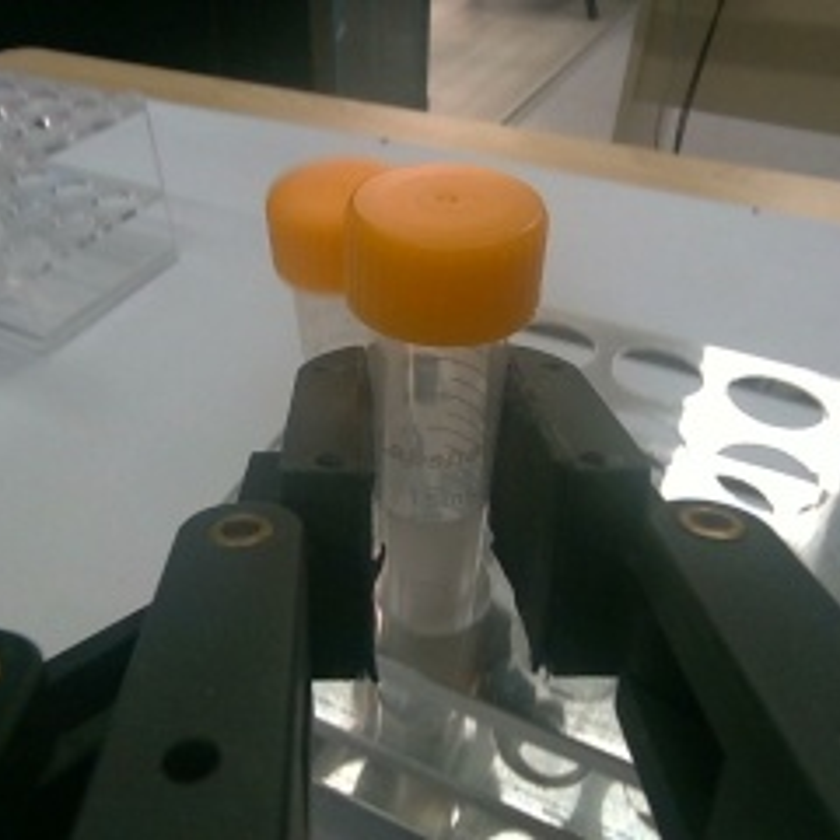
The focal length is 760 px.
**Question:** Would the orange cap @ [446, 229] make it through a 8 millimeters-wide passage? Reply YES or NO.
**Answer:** NO.

